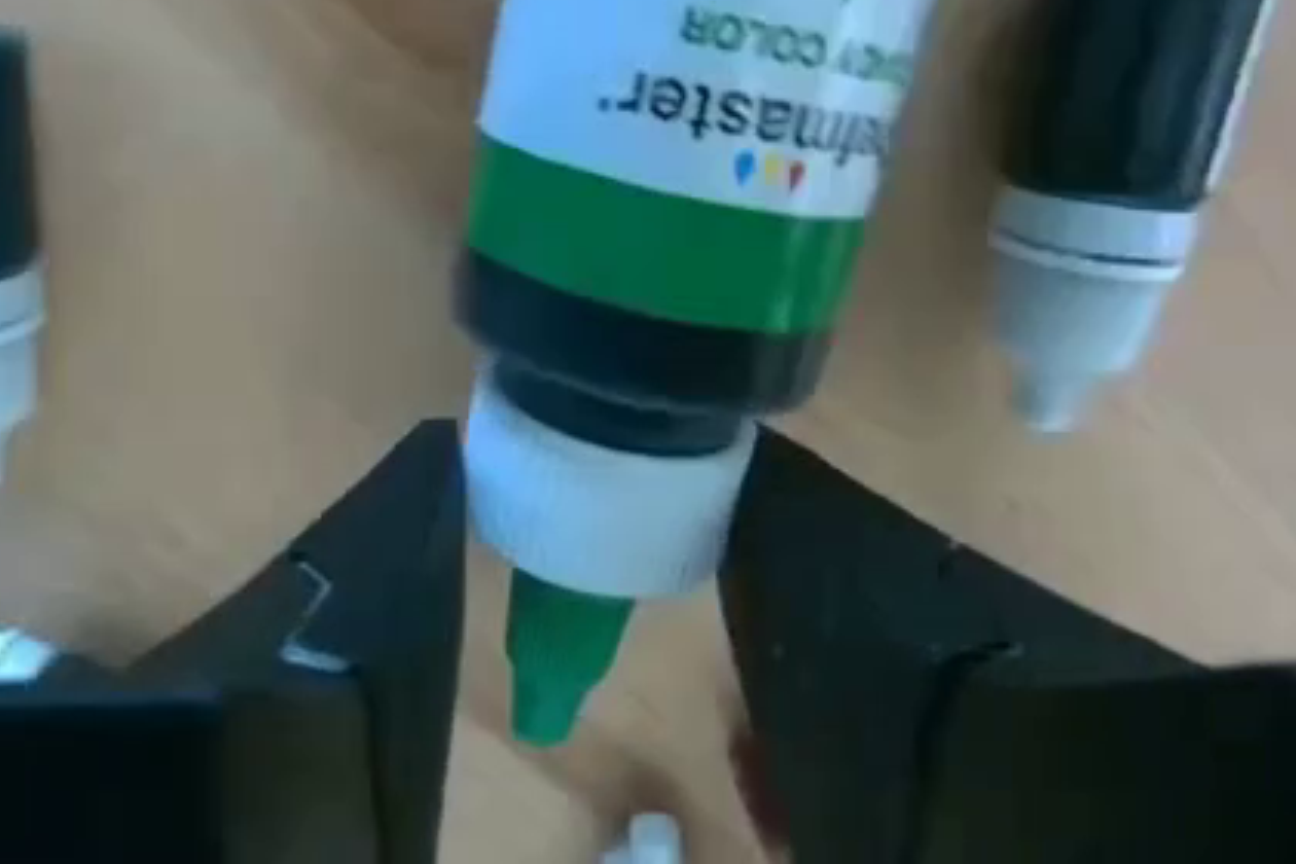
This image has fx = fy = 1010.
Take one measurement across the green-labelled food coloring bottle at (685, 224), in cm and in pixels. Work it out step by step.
Real span ≈ 3.4 cm
Endpoints: (472, 162), (851, 274)
Apparent span = √((851 - 472)² + (274 - 162)²) = 395 px
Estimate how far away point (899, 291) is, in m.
0.112
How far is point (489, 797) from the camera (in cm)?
13.3
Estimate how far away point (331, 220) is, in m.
0.110
